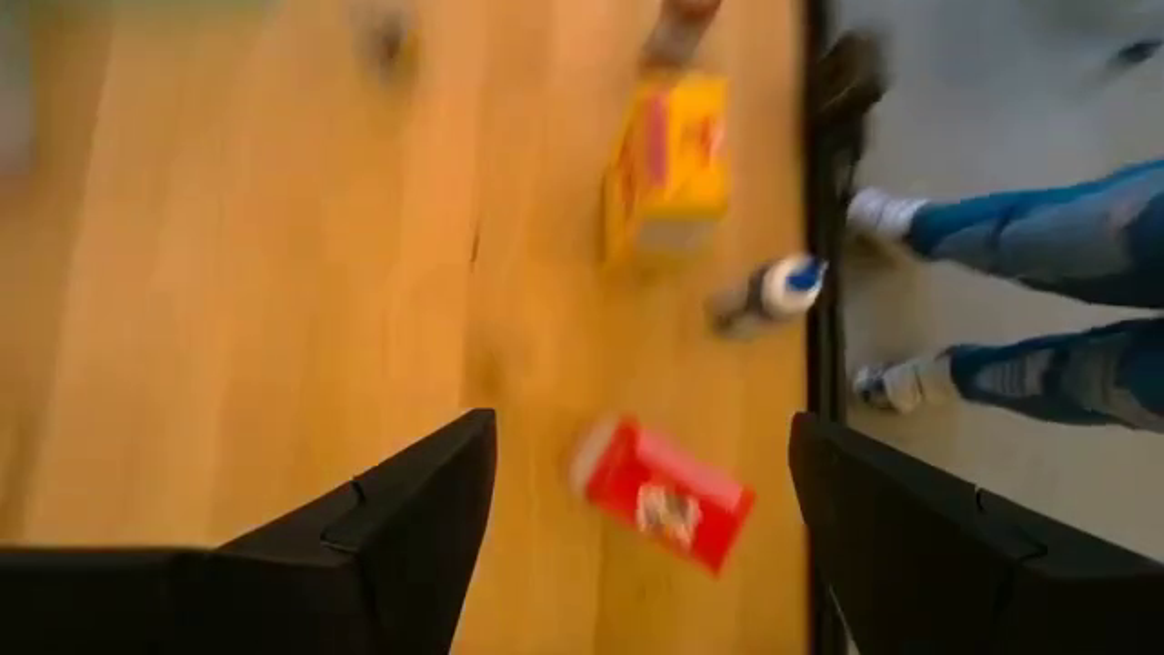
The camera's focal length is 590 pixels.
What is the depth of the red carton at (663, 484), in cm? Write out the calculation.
Actual size ≈ 3.8 cm
Endpoints: (638, 528), (681, 454)
Size in pixels = √((681 - 638)² + (528 - 454)²) = 86 px
Depth = focal length · actual size / size in pixels = 590 · 3.8 / 86 = 26.1 cm
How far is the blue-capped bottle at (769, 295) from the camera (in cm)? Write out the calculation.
Actual size ≈ 3.1 cm
Endpoints: (758, 269), (780, 321)
Size in pixels = √((780 - 758)² + (321 - 269)²) = 56 px
Depth = focal length · actual size / size in pixels = 590 · 3.1 / 56 = 32.7 cm
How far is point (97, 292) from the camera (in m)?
0.351
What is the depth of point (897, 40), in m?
1.442
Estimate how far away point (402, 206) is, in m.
0.386
